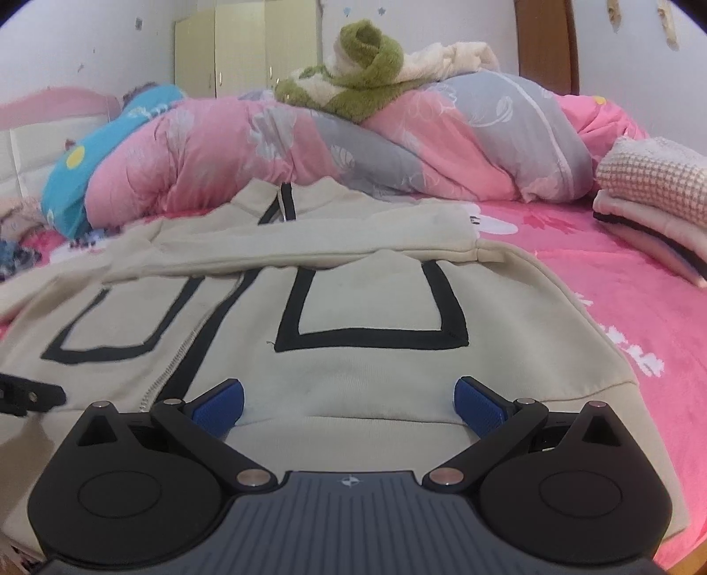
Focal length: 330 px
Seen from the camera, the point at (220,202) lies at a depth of 54.5 cm.
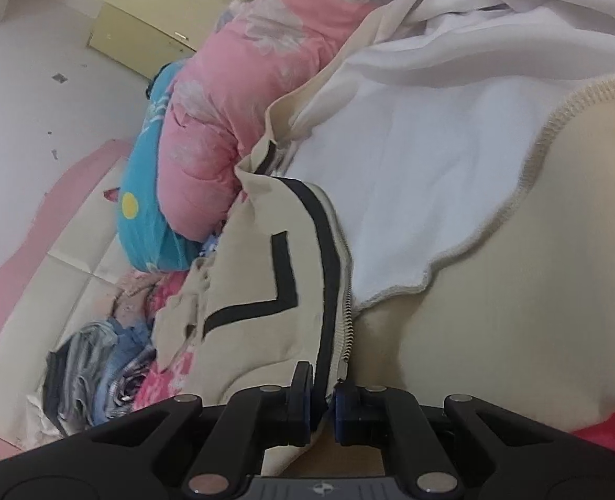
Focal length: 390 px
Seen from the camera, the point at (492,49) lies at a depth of 18.4 cm.
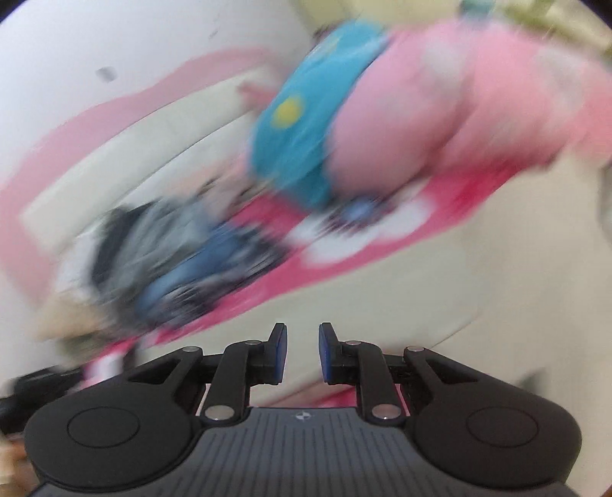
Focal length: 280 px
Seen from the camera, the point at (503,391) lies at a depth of 5.8 cm.
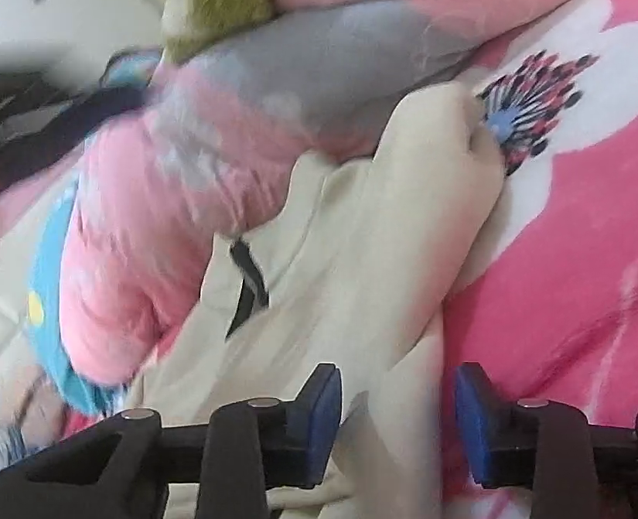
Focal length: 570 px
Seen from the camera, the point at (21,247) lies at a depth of 141.0 cm.
